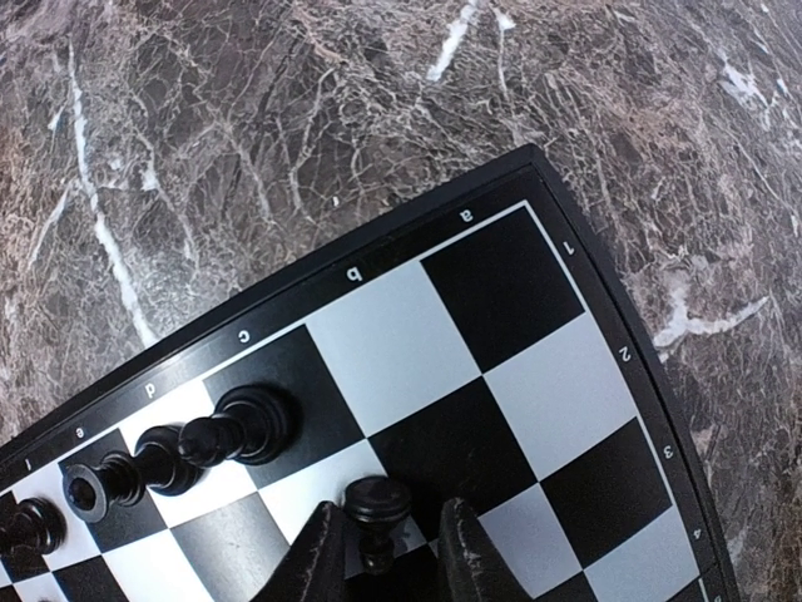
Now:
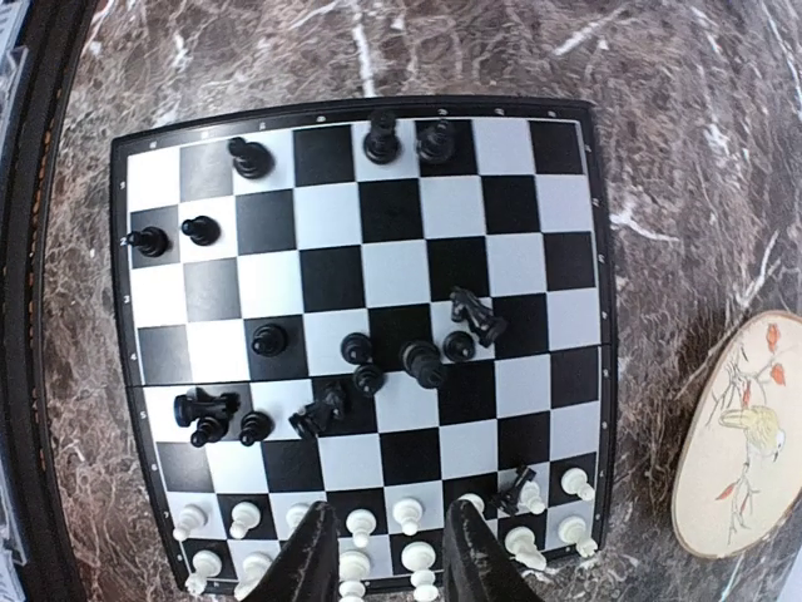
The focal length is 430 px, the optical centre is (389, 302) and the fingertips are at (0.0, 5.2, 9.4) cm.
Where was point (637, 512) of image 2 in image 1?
out of view
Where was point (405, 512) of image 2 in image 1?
out of view
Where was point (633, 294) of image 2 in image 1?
[729, 440]
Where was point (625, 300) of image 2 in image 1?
[720, 458]
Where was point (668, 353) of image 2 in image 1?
[798, 477]
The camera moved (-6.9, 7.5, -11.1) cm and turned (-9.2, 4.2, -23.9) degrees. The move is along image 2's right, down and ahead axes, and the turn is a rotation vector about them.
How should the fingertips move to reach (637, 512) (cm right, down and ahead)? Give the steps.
Match in image 1: out of view, so can't triangulate
Depth by eye ≈ 24.6 cm
Right of the camera ≈ 17.6 cm
Down from the camera ≈ 14.9 cm
Offset = (right, down, depth) - fingertips = (17.6, 14.9, 24.6) - (0.0, 5.2, 9.4) = (17.6, 9.7, 15.2) cm
Would closing now pinch that exact spot? no
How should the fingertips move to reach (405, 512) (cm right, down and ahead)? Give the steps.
Match in image 1: out of view, so can't triangulate
Depth by eye ≈ 21.1 cm
Right of the camera ≈ 0.8 cm
Down from the camera ≈ 11.2 cm
Offset = (right, down, depth) - fingertips = (0.8, 11.2, 21.1) - (0.0, 5.2, 9.4) = (0.8, 6.0, 11.7) cm
Would closing now pinch that exact spot? no
